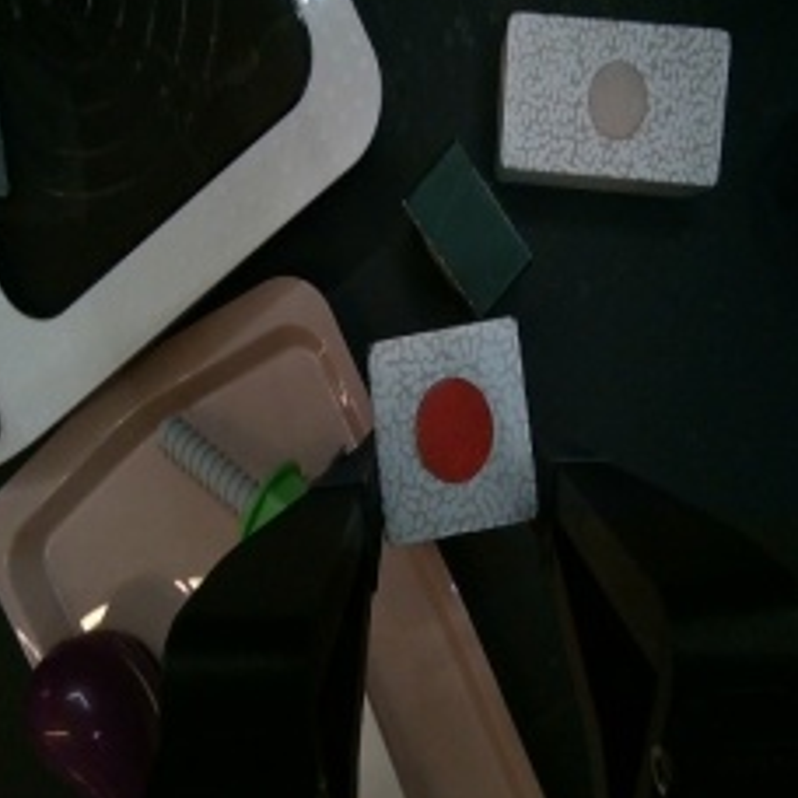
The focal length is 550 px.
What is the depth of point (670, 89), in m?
0.17
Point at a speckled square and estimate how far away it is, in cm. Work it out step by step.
Position in the image: (593, 103)
Opposite edges: (500, 95), (723, 114)
Size in the image = √((723 − 500)² + (114 − 95)²) = 224 px
Real size ≈ 6.9 cm
Depth = focal length × real size / size in the image = 550 × 6.9 / 224 = 16.9 cm
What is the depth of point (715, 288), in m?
0.19
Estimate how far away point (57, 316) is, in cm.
16.5
